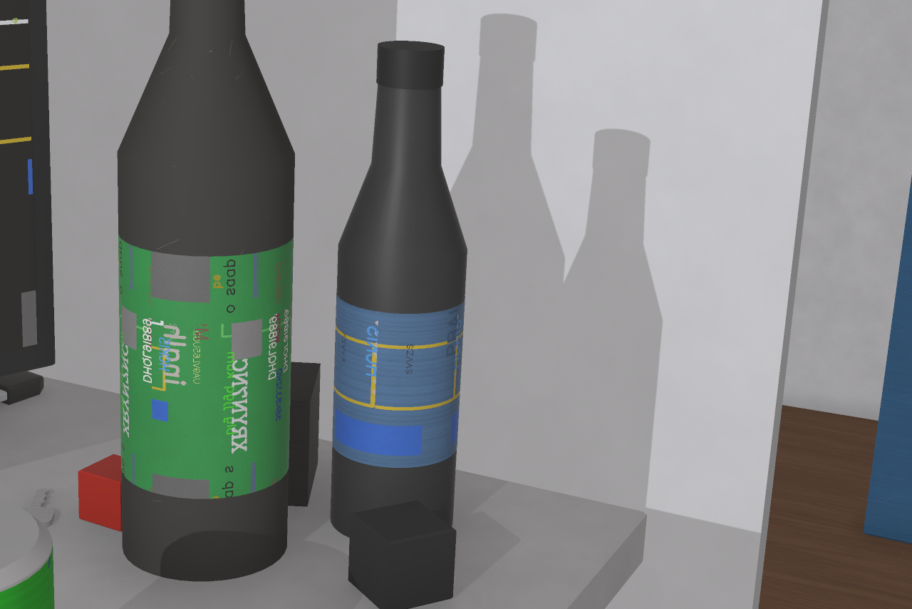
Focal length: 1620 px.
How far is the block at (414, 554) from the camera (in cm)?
74.1
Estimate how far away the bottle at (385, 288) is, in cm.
74.0
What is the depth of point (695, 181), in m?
1.012
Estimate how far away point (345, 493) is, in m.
0.766
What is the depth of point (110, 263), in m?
1.217
